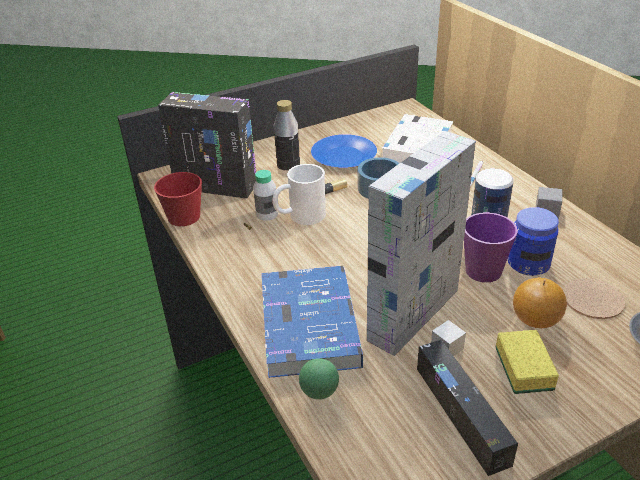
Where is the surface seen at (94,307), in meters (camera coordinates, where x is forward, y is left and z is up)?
(2.071, 0.698, -0.209)

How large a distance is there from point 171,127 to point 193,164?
0.088 m

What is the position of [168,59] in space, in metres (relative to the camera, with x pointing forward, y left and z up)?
(3.652, 0.827, 0.985)

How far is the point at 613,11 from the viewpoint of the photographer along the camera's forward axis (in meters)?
3.133

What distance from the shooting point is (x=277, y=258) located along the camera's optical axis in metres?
1.222

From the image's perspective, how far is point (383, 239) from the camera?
90.7cm

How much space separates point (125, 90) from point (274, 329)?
8.653 feet

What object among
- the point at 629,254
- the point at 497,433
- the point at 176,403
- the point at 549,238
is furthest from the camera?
the point at 176,403

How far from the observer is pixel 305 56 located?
358.4 cm

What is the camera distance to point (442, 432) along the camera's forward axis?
2.981 feet

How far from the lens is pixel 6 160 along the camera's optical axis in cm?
282.2

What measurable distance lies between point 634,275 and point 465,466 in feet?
1.676

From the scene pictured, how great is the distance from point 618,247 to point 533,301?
0.997 ft

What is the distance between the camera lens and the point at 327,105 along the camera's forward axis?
1.620 m

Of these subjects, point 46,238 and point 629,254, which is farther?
point 46,238

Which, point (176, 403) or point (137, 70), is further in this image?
point (137, 70)

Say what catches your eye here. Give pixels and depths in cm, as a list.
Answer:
- book (413, 136): 150.9 cm
- cup (180, 206): 127.2 cm

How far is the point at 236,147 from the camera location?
1.312 m
